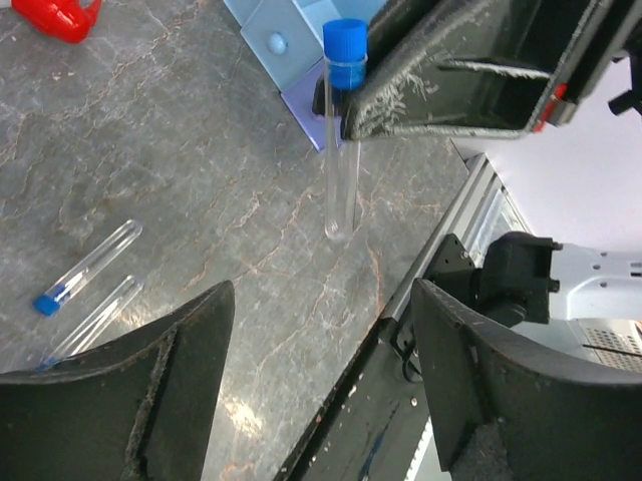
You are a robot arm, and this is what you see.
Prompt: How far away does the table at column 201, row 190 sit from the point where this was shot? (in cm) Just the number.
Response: 33.4

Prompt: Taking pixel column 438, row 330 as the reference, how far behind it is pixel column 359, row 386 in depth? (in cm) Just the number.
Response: 28.7

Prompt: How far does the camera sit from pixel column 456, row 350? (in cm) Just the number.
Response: 9.6

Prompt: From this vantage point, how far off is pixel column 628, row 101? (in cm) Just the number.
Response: 20.7

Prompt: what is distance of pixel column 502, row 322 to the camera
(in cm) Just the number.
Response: 38.9

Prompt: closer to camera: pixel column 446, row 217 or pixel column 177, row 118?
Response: pixel column 177, row 118

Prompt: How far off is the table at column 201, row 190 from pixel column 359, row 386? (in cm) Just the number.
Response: 24.4

